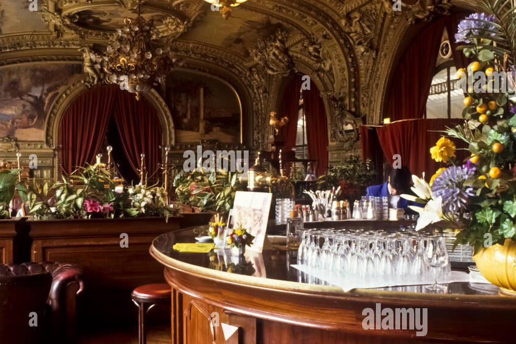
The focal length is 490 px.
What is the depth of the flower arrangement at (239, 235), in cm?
247.7
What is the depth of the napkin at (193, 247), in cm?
279.1
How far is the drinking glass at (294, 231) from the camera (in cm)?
251.4
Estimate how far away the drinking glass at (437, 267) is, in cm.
180.8
